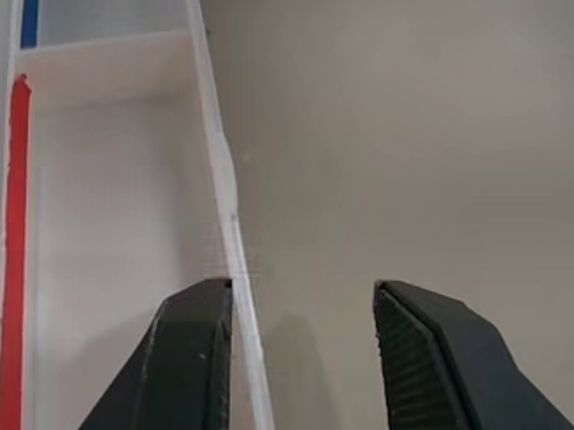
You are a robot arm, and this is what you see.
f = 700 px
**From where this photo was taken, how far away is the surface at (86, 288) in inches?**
4.3 inches

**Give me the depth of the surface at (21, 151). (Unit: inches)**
4.7 inches

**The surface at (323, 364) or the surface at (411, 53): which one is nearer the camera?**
the surface at (323, 364)

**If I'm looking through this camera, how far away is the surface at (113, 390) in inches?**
2.7 inches

